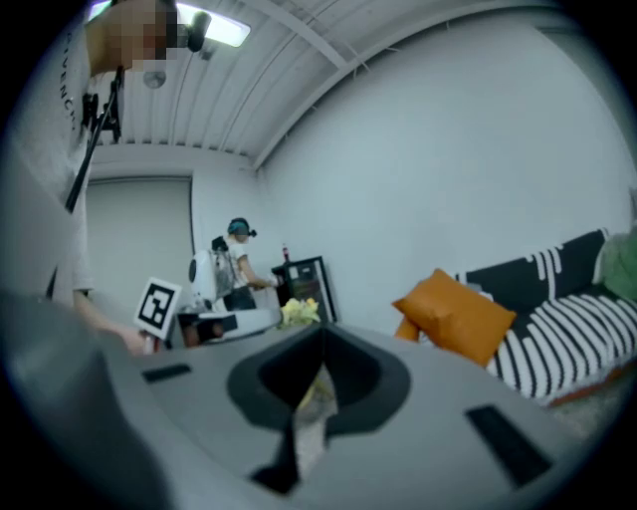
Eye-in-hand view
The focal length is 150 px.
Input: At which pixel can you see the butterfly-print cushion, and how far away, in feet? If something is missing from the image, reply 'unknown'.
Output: unknown
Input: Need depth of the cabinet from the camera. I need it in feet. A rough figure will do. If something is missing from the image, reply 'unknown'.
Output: 5
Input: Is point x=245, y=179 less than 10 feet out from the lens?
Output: yep
